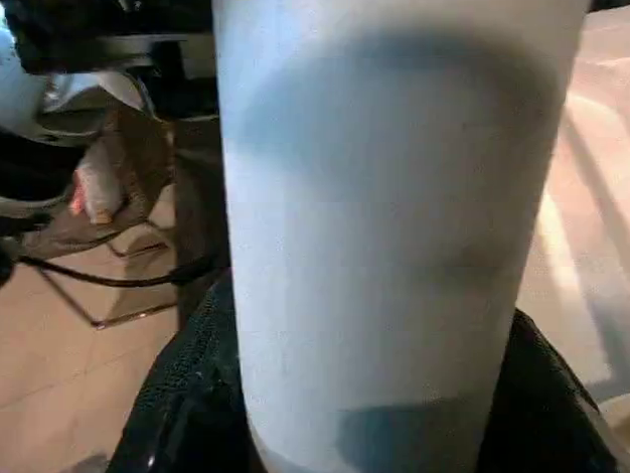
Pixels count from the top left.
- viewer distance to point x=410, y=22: 4.0 centimetres
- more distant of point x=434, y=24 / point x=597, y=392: point x=597, y=392
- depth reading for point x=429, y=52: 4.0 centimetres
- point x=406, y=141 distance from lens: 4.4 centimetres
